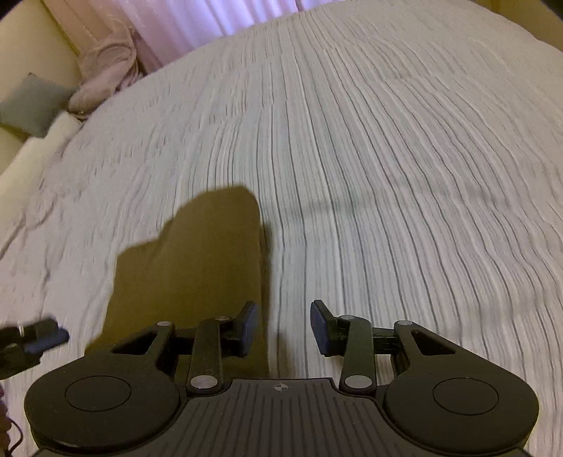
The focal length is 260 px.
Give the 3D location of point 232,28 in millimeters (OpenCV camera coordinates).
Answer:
(-278, -1293, 1186)

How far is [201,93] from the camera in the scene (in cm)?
53.6

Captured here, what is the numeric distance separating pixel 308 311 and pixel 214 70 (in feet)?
2.275

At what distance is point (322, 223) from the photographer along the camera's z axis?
0.796 ft

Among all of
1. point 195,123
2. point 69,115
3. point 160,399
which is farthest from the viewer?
point 69,115

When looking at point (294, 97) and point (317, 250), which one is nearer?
point (317, 250)

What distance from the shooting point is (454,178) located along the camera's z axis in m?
0.218

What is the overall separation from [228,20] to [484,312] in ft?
5.746

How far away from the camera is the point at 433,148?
0.246 meters

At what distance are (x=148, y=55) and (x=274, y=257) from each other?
174.3 cm

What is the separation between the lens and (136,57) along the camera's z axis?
1.174m

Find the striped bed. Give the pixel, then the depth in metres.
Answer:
(387, 175), 0.248 metres

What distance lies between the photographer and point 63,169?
680mm

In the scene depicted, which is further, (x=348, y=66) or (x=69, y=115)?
(x=69, y=115)

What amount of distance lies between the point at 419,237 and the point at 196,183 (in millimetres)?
281

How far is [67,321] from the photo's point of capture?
297 mm

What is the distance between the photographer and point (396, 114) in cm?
29.1

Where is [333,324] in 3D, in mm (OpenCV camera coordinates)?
(22, 33, 101)
